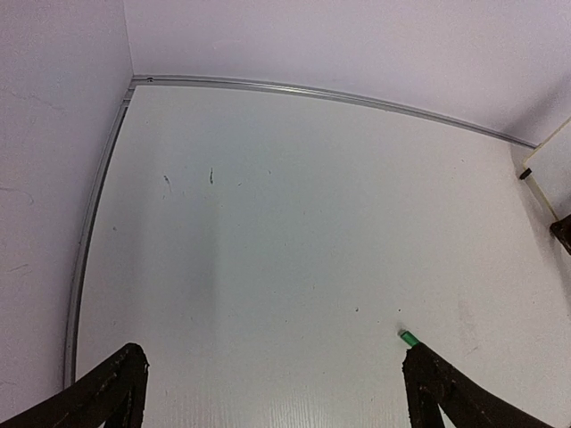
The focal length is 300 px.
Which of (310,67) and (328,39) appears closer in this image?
(328,39)

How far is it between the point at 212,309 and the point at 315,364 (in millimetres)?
137

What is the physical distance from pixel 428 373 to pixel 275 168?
1.262ft

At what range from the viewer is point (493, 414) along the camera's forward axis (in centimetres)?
4.7

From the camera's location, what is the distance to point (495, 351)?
0.362 metres

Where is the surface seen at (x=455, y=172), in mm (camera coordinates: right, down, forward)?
(344, -70, 518)

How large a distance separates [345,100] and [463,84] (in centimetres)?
28.0

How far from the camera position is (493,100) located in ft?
1.865

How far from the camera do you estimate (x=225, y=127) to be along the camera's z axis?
1.516 feet

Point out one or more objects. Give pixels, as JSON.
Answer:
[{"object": "whiteboard", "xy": [555, 175]}]

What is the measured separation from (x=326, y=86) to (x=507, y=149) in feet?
1.624

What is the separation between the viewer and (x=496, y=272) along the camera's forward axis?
429 mm

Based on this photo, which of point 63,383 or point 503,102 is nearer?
point 63,383

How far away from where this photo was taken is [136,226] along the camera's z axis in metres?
0.365

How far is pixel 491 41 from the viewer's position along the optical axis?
436mm

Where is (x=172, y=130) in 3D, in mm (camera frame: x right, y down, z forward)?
(-164, -121, 443)

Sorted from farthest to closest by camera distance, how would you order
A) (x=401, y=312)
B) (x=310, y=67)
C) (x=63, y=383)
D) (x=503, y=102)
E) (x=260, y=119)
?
(x=503, y=102), (x=310, y=67), (x=260, y=119), (x=401, y=312), (x=63, y=383)

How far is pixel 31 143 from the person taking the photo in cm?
23.0
